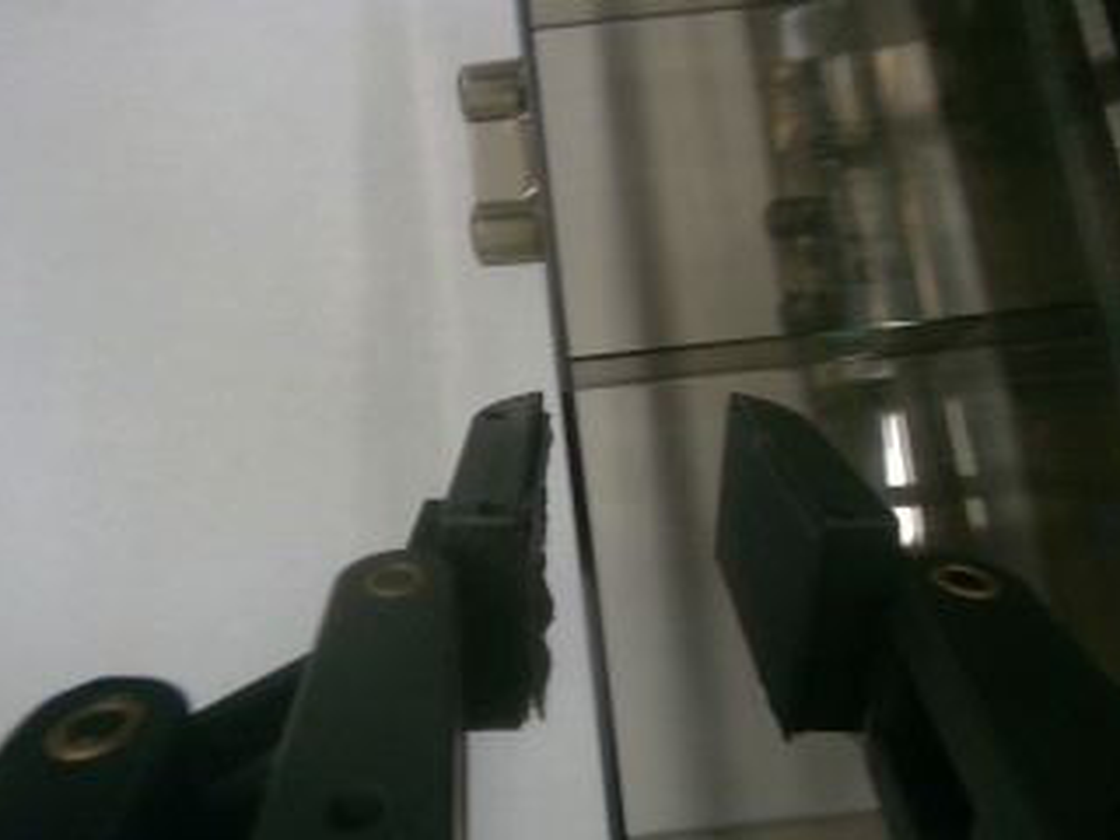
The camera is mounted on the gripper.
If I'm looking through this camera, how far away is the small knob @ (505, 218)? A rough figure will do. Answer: Estimated at 117 mm.
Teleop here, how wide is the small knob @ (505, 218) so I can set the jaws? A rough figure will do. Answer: 10 mm wide.
